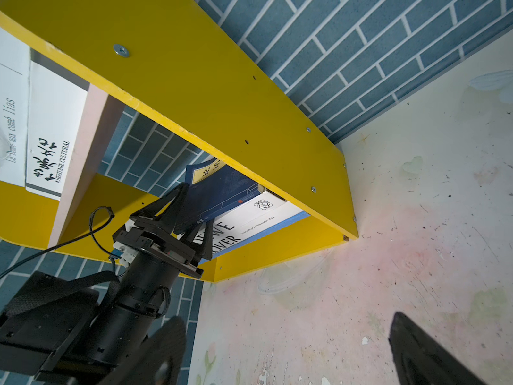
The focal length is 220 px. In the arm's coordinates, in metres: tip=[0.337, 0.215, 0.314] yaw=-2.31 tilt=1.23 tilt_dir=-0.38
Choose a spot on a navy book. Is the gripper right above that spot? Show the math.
Navy book: at (217, 196)
Where the gripper would land: (451, 349)
Gap right in the image ≈ -0.200 m
Gap up in the image ≈ 0.196 m
Image right, in the arm's axes = (cos(yaw), sin(yaw)) = (cos(-2.31), sin(-2.31)) = (-0.674, -0.739)
Image up, in the arm's axes = (-sin(yaw), cos(yaw)) = (0.739, -0.674)
Move = gap right × image right + gap up × image up = -0.200 × (-0.674, -0.739) + 0.196 × (0.739, -0.674) = (0.280, 0.016) m
New position = tip + move = (0.337, 0.215) + (0.280, 0.016) = (0.617, 0.231) m
Length of the move = √(0.280² + 0.016²) = 0.280 m
Lined up (within 0.02 m)? 0.280 ≥ 0.02, so no
